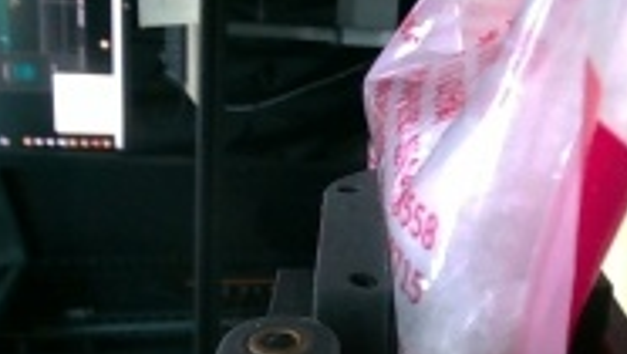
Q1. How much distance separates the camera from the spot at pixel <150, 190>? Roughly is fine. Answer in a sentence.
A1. The spot at pixel <150, 190> has a depth from the camera of 208 cm.

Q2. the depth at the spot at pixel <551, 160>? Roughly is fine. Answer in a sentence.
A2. The camera's distance to the spot at pixel <551, 160> comes out to 7 cm.

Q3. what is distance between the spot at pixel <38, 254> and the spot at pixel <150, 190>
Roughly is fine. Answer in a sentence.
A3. Going straight from the spot at pixel <38, 254> to the spot at pixel <150, 190> covers 35 cm.

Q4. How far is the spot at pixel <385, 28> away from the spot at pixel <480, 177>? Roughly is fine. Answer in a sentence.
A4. The distance from the spot at pixel <385, 28> to the spot at pixel <480, 177> is 173 cm.

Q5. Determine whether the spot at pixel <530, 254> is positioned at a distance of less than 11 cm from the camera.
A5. yes

